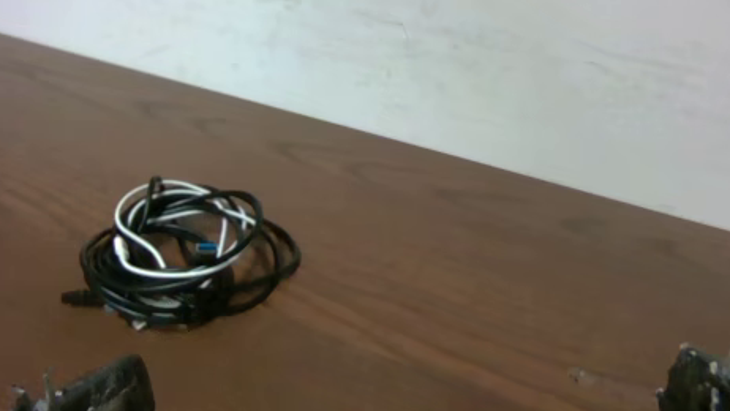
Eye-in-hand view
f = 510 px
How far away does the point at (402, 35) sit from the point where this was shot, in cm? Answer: 59.8 centimeters from the camera.
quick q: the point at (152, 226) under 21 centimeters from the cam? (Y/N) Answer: N
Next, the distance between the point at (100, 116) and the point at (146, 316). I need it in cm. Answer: 38.3 centimeters or so.
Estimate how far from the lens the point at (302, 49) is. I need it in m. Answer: Roughly 0.655 meters.
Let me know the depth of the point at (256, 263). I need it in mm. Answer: 404 millimeters from the camera.
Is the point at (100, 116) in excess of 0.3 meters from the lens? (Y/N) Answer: Y
